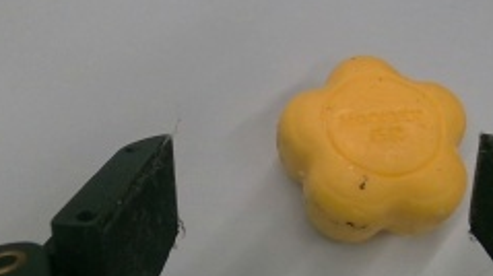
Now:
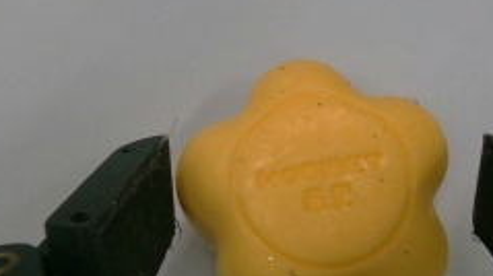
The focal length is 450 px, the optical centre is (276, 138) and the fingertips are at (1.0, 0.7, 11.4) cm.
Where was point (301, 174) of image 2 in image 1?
[369, 120]
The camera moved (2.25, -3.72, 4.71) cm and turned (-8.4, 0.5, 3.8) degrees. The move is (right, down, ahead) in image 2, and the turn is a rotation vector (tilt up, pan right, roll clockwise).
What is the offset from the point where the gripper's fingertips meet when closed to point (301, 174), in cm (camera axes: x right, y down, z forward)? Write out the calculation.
Same point in image 1: (369, 120)
Lens distortion: small
With the camera's turn undone = (369, 120) rotated by (8.4, -0.5, -3.8) degrees = (363, 47)
Parallax in y = 47 − 174 = -127 px
Pixels from centre = 47 − 138 = -91 px
Depth = (focal length × move down − pixels from centre × move ahead) / parallax = (450 × (-3.72) − (-91) × 4.71) / (-127) = (-1674 − (-428.61)) / (-127) = -1245.39 / (-127) = 9.8 cm
Right of the camera = (x − centre x) × depth / focal length = (301 − 276) × 9.8 / 450 = 0.5 cm
Down from the camera = (y − centre y) × depth / focal length = (174 − 138) × 9.8 / 450 = 0.8 cm
Offset = (right, down, depth) − fingertips = (0.5, 0.8, 9.8) − (1.0, 0.7, 11.4) = (-0.5, 0.1, -1.6) cm
Is that point where the fingertips would close? yes
